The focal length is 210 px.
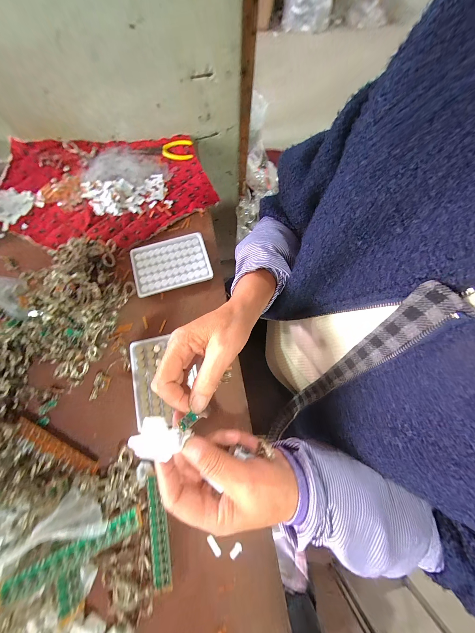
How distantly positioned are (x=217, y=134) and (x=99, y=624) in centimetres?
83.8

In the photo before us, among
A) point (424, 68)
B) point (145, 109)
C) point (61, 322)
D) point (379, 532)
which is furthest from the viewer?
point (145, 109)

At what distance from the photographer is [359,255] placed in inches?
8.21

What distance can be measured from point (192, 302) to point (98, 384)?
0.625ft

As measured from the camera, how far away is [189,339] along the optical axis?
0.20m

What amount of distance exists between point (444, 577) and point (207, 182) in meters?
0.65

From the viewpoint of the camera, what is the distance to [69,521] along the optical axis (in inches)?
8.99

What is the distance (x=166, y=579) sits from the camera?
24.7 cm

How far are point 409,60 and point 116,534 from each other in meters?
0.52

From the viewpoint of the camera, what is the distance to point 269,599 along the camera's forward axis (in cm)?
26.0

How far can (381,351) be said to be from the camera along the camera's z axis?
214mm

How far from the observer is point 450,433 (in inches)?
6.27

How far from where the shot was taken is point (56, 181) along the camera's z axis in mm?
423

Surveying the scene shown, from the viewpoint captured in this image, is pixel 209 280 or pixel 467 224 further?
pixel 209 280

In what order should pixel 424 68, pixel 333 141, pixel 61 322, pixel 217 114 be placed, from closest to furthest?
1. pixel 424 68
2. pixel 333 141
3. pixel 61 322
4. pixel 217 114

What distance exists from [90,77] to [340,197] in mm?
492

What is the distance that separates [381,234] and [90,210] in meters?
0.49

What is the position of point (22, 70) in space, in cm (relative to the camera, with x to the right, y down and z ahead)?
(-34.9, -40.0, 34.1)

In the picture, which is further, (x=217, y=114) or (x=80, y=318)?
(x=217, y=114)

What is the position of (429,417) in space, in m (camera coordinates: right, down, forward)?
(0.157, 0.082, 0.172)

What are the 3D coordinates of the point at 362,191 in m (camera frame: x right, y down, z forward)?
(0.107, -0.107, 0.180)

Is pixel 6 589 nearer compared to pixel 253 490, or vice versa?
pixel 253 490

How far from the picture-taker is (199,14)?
0.41 metres
